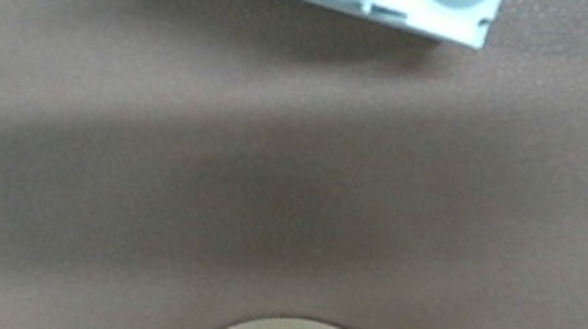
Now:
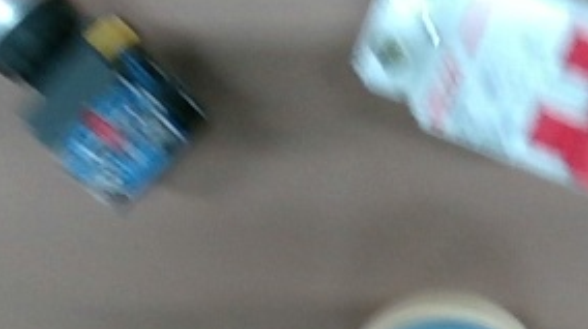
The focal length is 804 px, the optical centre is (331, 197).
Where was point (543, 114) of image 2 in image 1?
out of view
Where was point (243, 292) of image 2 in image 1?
out of view
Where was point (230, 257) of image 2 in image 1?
out of view
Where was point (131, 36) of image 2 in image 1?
out of view
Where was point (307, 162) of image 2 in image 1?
out of view
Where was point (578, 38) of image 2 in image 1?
out of view
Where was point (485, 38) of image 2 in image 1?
out of view
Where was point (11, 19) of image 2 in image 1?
out of view
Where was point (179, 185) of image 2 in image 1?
out of view
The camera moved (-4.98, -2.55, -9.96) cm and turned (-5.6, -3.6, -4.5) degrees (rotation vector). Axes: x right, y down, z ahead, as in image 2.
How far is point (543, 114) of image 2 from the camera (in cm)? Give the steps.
Same point in image 1: out of view, so can't triangulate
Depth ≈ 17.3 cm
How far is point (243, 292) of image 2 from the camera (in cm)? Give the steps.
Same point in image 1: out of view, so can't triangulate
Depth ≈ 26.8 cm
